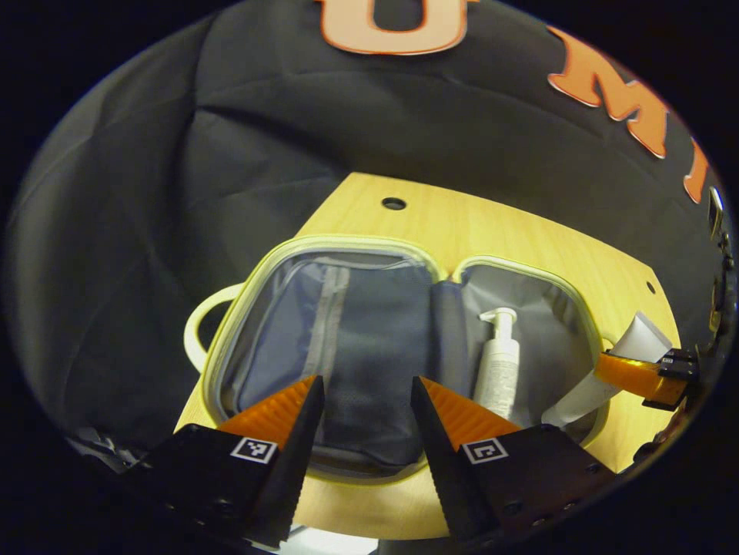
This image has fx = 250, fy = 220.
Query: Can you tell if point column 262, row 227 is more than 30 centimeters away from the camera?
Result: Yes.
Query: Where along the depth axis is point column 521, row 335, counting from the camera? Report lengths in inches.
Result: 12.1 inches.
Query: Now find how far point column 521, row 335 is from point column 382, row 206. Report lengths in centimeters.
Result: 43.1 centimeters.
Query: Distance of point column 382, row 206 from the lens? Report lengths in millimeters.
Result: 560 millimeters.
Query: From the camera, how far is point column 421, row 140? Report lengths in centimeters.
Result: 47.7 centimeters.
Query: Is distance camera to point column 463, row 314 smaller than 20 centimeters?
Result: No.
